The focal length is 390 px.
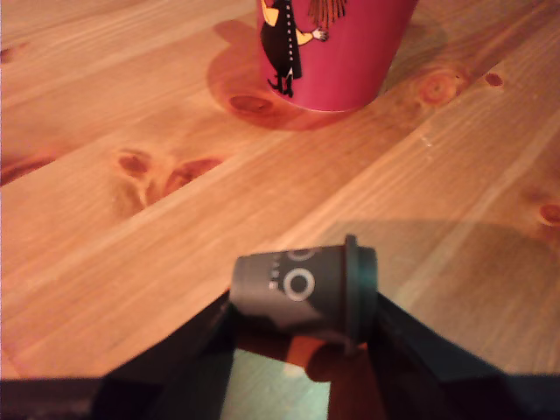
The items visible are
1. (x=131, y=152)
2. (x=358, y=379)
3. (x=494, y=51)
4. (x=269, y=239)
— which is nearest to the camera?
(x=358, y=379)

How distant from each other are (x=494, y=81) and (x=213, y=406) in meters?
0.239

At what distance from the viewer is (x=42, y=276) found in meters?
0.139

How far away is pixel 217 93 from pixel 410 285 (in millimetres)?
137

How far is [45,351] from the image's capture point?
12.4cm

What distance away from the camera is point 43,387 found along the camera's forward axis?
0.182ft

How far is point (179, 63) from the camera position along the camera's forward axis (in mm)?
222

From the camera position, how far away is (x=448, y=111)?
0.218 meters

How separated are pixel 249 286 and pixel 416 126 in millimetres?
142

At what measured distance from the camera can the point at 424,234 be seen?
0.166 meters

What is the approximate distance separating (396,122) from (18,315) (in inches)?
7.27

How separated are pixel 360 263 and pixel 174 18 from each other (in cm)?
21.7

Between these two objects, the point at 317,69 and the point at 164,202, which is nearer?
the point at 164,202

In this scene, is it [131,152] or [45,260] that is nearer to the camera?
[45,260]

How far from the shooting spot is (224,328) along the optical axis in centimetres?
10.8

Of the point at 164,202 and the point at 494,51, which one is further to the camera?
the point at 494,51

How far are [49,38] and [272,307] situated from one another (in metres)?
0.215

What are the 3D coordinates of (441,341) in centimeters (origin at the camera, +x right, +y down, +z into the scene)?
(3.6, 2.9, 8.9)

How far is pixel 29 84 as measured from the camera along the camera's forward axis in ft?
0.656

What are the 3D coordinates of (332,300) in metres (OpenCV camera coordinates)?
(0.013, 0.023, 0.102)

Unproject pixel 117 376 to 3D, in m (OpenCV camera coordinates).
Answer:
(-0.032, 0.032, 0.077)

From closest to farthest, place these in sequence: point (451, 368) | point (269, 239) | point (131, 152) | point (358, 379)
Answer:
point (451, 368)
point (358, 379)
point (269, 239)
point (131, 152)

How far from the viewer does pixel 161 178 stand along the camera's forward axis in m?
0.171
